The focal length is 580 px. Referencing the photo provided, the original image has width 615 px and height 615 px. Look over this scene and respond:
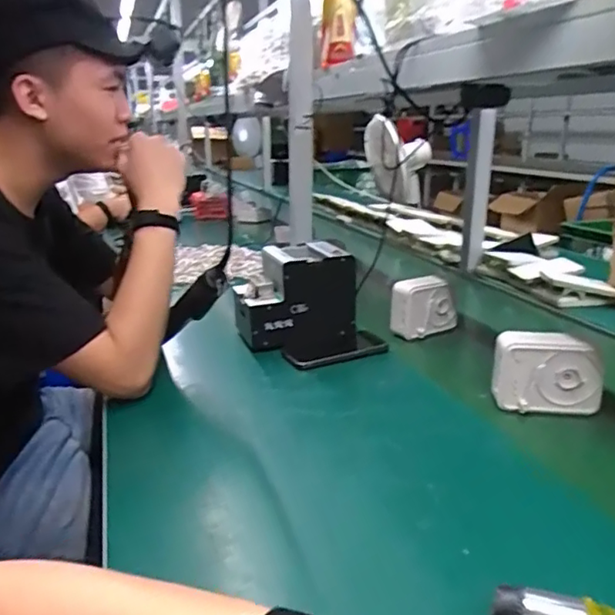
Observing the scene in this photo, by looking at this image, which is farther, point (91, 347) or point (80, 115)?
point (80, 115)

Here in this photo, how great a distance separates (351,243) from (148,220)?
4.733 feet

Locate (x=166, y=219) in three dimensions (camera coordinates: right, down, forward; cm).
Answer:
(-20.7, -12.9, 84.5)

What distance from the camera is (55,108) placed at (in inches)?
30.27

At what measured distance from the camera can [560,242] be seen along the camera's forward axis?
1.704 metres

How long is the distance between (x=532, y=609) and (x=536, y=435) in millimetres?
349

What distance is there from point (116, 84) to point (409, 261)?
1038 mm

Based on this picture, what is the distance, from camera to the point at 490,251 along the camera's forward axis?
145.0cm

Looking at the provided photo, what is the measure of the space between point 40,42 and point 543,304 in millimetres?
996

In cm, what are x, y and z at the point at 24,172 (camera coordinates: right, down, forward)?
(-40.4, -19.3, 82.4)

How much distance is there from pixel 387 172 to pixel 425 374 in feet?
6.628

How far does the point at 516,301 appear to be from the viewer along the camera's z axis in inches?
48.51

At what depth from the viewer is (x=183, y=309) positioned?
817 millimetres

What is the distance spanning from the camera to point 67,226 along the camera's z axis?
1087 mm

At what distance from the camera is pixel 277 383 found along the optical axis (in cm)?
84.4

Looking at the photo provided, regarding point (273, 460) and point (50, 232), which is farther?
point (50, 232)

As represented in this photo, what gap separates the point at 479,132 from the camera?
1357 millimetres

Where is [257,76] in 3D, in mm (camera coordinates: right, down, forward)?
(-150, -694, 1736)

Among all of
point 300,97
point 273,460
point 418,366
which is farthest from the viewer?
point 300,97

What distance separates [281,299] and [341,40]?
55.1cm

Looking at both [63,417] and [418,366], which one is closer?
[418,366]

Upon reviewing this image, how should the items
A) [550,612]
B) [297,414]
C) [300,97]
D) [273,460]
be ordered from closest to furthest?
[550,612]
[273,460]
[297,414]
[300,97]

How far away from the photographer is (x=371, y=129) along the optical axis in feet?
9.342
